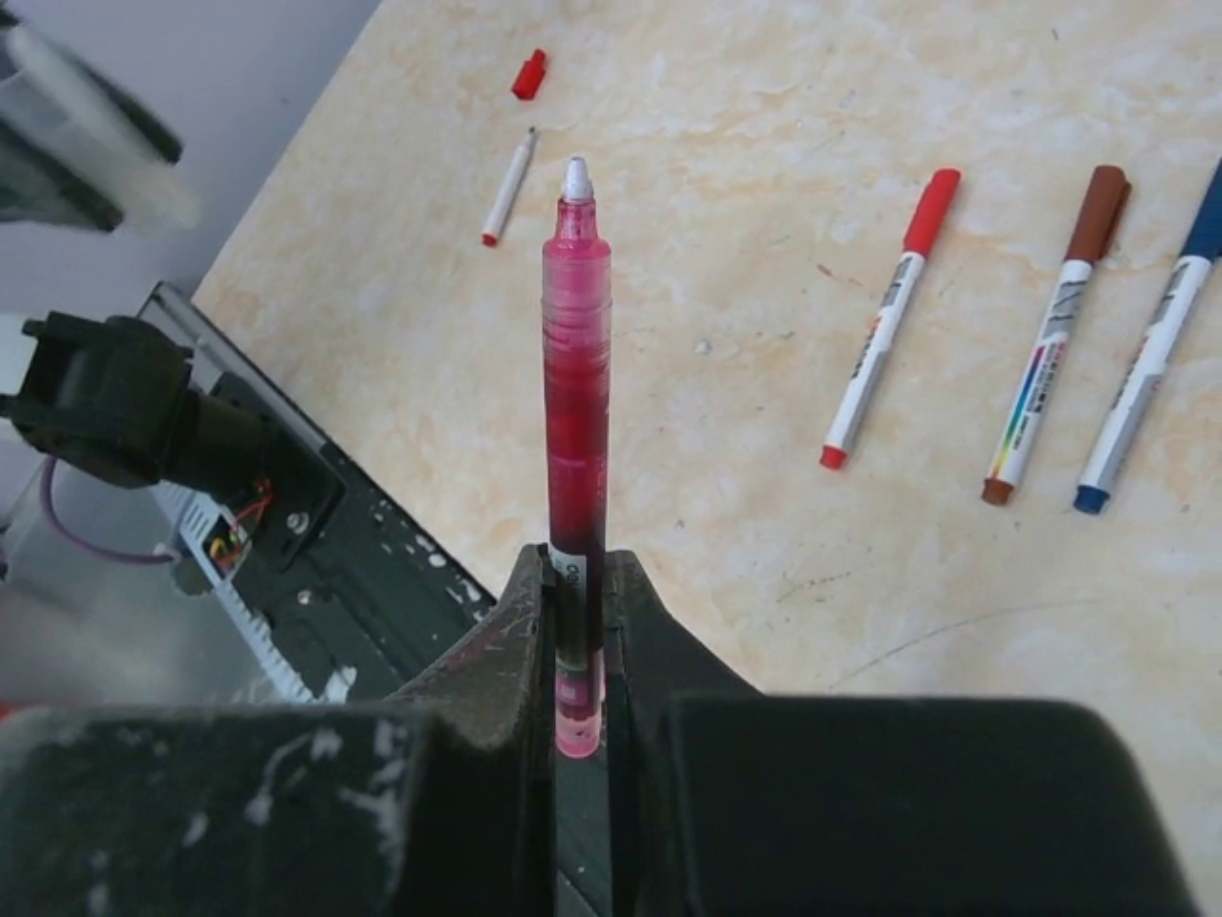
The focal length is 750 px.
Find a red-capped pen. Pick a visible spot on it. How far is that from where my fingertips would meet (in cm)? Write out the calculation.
Where the fingertips would meet: pixel (592, 566), depth ≈ 14.9 cm
Red-capped pen: pixel (940, 191), depth ≈ 32.2 cm
Ahead = object depth - fingertip depth = 32.2 - 14.9 = 17.3 cm
Right of the fingertips ≈ 14.7 cm
Down from the fingertips ≈ -13.8 cm
Total distance = √(ahead² + right² + down²) = √(17.3² + 14.7² + (-13.8)²) = 26.6 cm
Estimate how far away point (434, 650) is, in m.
0.40
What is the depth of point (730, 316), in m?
0.37
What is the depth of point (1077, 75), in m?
0.32
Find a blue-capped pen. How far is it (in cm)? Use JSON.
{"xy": [1203, 247], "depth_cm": 26.4}
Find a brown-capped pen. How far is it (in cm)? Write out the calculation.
Pixel: (1110, 190)
Opposite edges: (996, 505), (1116, 169)
Span in the image = √((1116 - 996)² + (505 - 169)²) = 357 px
True span ≈ 14.1 cm
Depth = focal length · true span / span in the image = 750 · 14.1 / 357 = 29.6 cm
